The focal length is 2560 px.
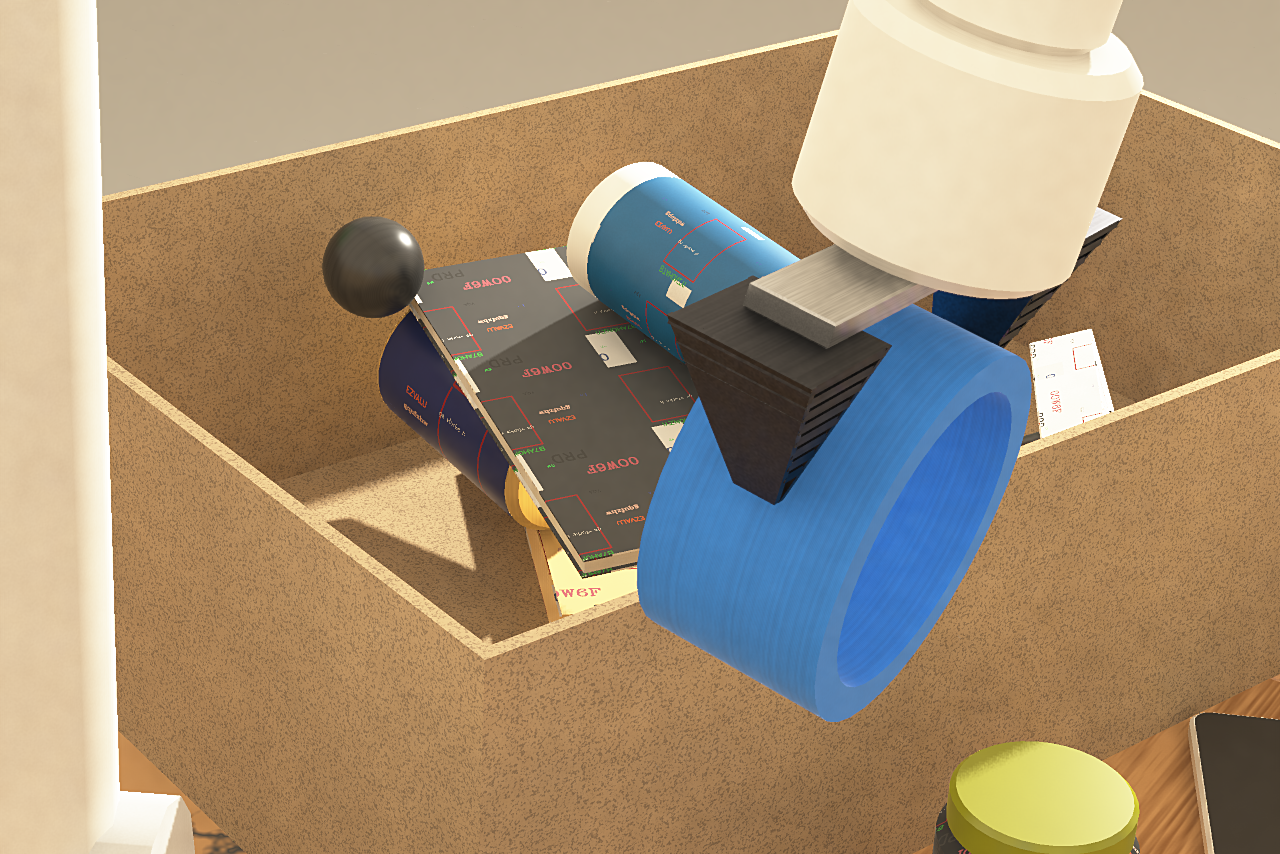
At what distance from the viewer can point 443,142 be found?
1.236 meters

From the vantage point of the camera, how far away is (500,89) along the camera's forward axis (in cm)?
399.3

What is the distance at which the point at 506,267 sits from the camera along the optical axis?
3.949ft

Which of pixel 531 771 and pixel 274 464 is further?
pixel 274 464

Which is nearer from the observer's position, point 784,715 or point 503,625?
point 784,715

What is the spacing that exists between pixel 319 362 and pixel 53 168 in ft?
1.872

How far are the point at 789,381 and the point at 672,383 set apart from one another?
2.091 ft

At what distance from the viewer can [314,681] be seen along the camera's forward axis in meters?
0.913

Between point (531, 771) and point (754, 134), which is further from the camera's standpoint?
point (754, 134)

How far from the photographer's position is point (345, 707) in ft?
2.952

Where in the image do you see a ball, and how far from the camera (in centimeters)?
(373,267), 114.7 centimeters

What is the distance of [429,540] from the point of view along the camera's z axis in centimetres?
121.1

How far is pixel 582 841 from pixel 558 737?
0.164 ft

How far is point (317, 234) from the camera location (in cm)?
120.9

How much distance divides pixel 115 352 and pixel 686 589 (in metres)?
0.646

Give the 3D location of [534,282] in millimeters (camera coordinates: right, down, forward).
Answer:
(-49, -67, 1195)

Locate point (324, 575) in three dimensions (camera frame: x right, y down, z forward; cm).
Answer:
(-10.9, 5.1, 88.7)

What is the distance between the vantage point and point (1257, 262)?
129.1 centimetres
